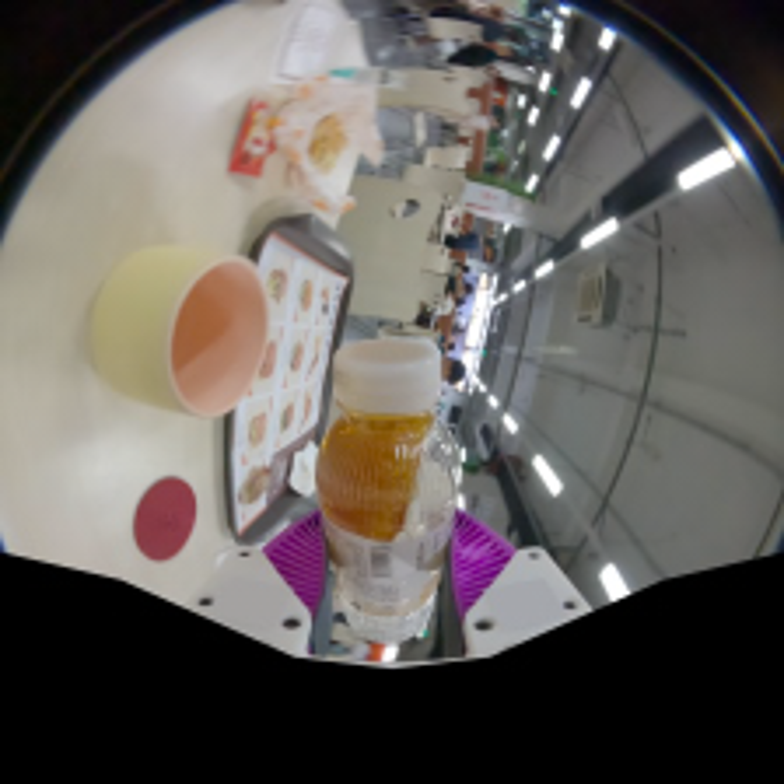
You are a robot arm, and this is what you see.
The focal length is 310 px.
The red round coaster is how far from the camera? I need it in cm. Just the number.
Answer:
19.0
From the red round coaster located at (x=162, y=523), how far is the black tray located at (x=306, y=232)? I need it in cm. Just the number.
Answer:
33.0
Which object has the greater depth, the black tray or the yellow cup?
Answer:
black tray
